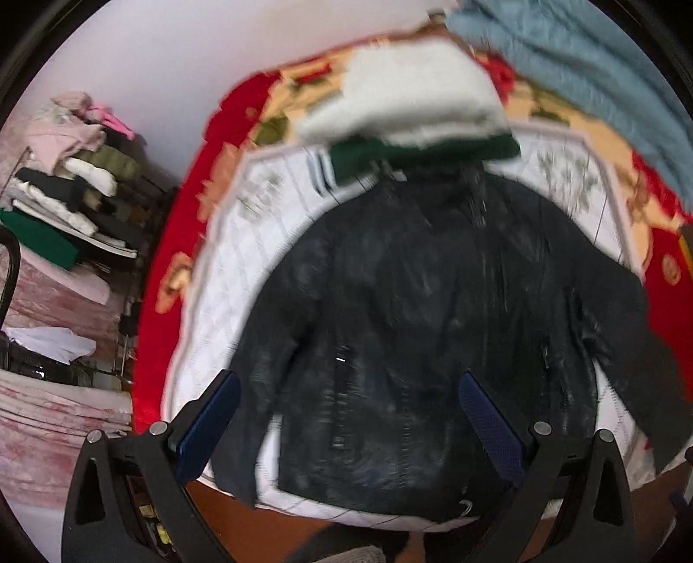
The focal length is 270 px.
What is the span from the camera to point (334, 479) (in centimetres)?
29.4

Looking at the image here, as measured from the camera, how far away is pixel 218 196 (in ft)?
1.972

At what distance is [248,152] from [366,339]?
0.613 meters

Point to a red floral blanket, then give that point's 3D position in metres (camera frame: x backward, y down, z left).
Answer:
(173, 243), at (-0.604, -0.140, 0.478)

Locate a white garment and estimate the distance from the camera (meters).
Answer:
(412, 100), 0.296 meters

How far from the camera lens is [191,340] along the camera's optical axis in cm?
47.3

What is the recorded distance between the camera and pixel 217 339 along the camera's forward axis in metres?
0.445

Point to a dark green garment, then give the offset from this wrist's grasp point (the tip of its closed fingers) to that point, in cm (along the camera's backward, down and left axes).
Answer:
(390, 158), offset (-25.3, -25.3, -6.8)

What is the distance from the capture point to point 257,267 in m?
0.462

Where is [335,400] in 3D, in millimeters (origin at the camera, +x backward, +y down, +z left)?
(-334, 142, 16)

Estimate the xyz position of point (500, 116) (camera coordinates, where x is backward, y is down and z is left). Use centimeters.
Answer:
(-28.0, -26.5, -22.7)

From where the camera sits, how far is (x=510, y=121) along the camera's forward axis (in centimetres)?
38.0

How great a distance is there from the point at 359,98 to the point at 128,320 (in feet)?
5.541

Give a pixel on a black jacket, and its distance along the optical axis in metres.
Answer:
[416,329], 0.327 metres

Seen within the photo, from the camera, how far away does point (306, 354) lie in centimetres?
37.1

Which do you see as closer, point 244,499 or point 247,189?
point 244,499

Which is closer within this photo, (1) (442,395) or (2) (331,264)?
(1) (442,395)

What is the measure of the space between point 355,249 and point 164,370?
492 millimetres

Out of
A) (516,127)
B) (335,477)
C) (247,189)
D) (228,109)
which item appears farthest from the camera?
(228,109)

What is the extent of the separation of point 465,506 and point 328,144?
57.4cm

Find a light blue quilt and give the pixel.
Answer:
[585, 78]

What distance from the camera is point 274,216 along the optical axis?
1.608 ft
